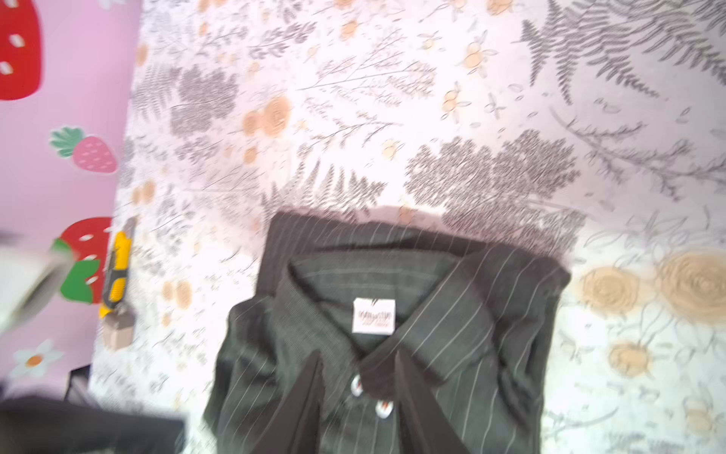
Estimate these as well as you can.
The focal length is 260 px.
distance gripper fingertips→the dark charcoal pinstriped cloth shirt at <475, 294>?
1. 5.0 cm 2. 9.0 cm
2
